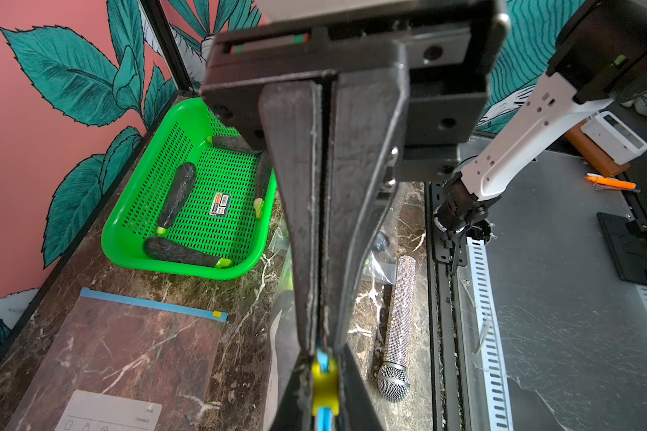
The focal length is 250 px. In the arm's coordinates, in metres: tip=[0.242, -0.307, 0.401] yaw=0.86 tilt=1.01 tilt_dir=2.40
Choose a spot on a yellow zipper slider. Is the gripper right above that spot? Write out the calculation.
Yellow zipper slider: at (324, 386)
Going straight down, the gripper lands at: (325, 354)
Error right in the image ≈ -0.001 m
Error up in the image ≈ -0.010 m
Image right, in the arm's axes = (cos(yaw), sin(yaw)) = (cos(0.86), sin(0.86)) = (0.652, 0.758)
Image up, in the arm's axes = (-sin(yaw), cos(yaw)) = (-0.758, 0.652)
Move = error right × image right + error up × image up = -0.001 × (0.652, 0.758) + (-0.010) × (-0.758, 0.652) = (0.007, -0.007) m
Goal = tip + move = (0.242, -0.307) + (0.007, -0.007) = (0.249, -0.314) m
Distance to move = √(0.007² + (-0.007)²) = 0.010 m
Lined up (within 0.02 m)? 0.010 < 0.02, so yes
